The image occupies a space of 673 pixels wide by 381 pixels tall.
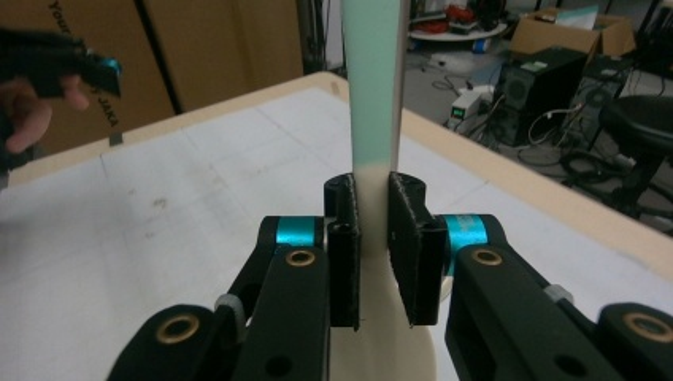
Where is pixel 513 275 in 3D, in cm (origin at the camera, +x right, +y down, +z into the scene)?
(3.1, 1.5, 5.9)

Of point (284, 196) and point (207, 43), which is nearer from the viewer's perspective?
point (284, 196)

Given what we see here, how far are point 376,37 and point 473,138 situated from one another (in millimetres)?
1786

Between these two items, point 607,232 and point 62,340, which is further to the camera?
point 607,232

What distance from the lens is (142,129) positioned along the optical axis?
2.001 ft

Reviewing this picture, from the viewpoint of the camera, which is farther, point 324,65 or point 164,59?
point 324,65

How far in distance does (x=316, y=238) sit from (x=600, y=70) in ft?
6.00

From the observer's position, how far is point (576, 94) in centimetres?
145.4

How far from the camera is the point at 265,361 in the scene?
0.04 metres

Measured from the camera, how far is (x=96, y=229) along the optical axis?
393mm

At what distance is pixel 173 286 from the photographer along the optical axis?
32.4 centimetres

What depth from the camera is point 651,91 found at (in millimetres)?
2074

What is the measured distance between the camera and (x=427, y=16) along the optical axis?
276.5 centimetres

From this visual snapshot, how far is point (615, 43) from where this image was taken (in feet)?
6.87

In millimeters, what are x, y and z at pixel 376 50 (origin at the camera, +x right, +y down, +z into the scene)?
(10, -34, 84)

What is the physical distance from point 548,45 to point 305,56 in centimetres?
158.5
